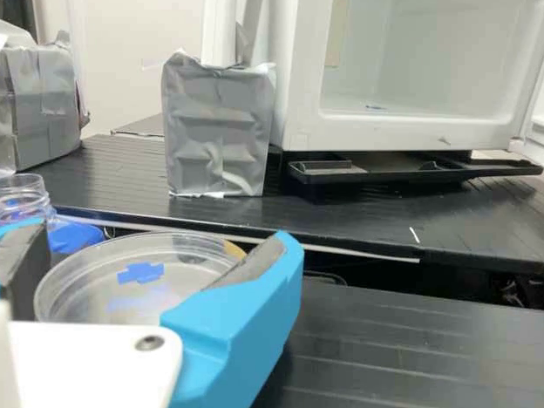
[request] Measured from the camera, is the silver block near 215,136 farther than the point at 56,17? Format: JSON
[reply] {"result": false}
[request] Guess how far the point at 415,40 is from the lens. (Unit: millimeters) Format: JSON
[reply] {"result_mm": 594}
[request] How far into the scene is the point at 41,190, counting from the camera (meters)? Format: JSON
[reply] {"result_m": 0.271}
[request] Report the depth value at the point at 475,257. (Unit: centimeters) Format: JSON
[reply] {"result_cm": 27.4}
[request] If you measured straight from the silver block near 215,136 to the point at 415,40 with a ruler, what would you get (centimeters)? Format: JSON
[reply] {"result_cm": 42.2}
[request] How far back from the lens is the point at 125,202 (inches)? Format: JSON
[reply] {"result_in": 13.0}
